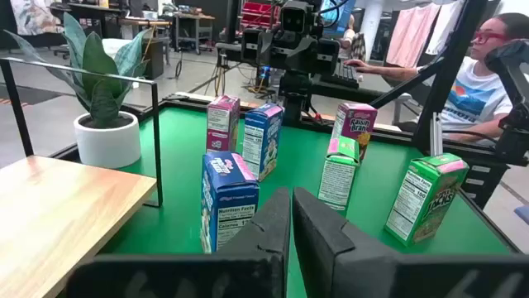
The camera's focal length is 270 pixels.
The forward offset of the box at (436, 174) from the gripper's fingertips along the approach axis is 20 cm.
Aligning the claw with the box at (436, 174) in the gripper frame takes 20 cm to the right and 8 cm down.
